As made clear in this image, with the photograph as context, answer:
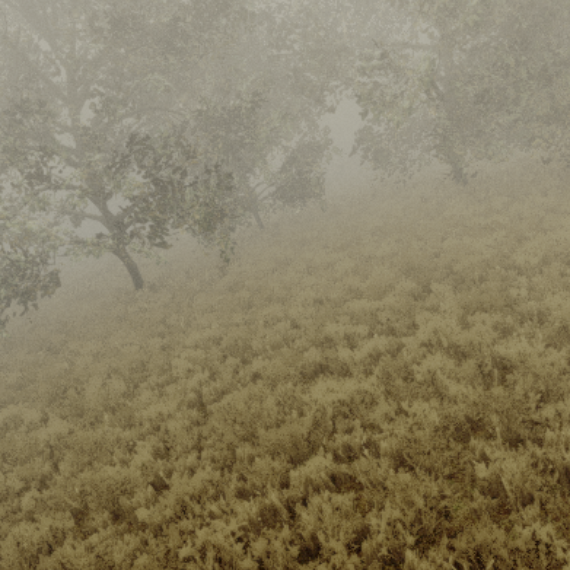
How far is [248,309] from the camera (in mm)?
13358

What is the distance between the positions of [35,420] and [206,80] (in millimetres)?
14051

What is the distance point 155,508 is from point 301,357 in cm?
341

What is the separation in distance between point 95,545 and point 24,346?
40.2ft

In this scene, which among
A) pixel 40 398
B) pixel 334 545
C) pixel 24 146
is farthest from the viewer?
pixel 24 146

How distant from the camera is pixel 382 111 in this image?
50.0ft

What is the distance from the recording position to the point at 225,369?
9204 millimetres

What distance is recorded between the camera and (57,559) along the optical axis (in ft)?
17.6

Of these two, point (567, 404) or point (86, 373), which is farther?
point (86, 373)

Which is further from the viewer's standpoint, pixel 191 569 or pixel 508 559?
pixel 191 569

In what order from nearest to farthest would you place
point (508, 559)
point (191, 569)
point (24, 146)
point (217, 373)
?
point (508, 559), point (191, 569), point (217, 373), point (24, 146)

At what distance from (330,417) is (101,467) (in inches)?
139

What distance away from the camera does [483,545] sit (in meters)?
3.88

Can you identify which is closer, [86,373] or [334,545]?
[334,545]

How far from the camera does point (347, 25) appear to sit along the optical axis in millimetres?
20399

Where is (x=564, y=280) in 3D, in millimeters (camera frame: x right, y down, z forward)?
(4851, -85, 8156)

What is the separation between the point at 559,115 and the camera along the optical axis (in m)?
14.5

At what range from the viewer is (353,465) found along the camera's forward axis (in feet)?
17.4

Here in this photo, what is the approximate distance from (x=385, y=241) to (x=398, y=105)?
14.6ft

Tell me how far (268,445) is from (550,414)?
10.9 feet

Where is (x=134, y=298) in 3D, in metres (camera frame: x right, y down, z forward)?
(-5.60, 0.47, 17.35)

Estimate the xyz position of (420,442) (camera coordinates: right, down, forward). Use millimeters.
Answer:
(1465, 1696, 5119)

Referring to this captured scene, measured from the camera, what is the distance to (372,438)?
19.3 feet
